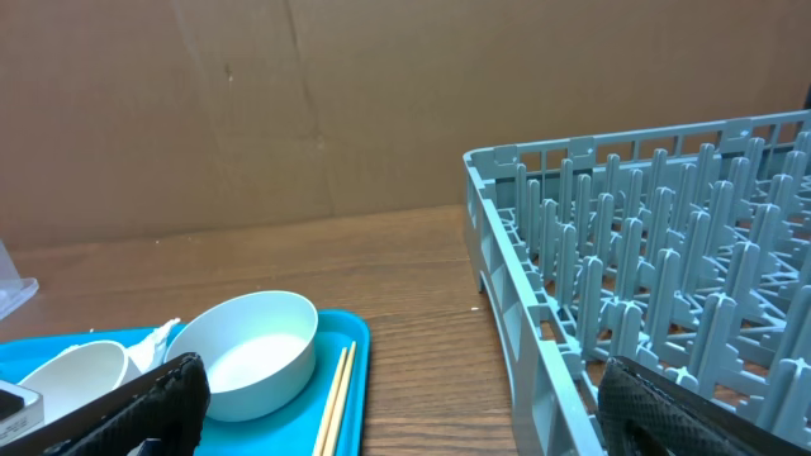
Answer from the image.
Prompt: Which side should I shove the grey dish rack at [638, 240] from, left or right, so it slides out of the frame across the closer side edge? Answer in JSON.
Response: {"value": "left"}

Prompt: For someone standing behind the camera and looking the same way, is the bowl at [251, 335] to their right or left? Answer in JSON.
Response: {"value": "left"}

